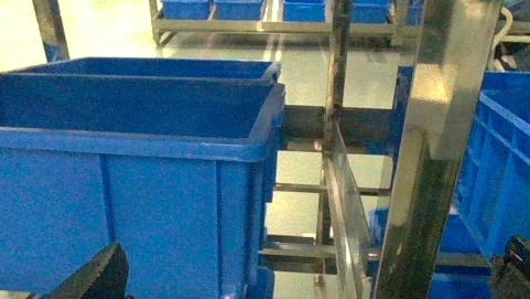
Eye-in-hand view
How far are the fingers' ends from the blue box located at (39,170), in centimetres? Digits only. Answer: 36.5
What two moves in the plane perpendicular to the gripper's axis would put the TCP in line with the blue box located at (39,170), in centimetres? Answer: 21.4 to the left / 13.9 down
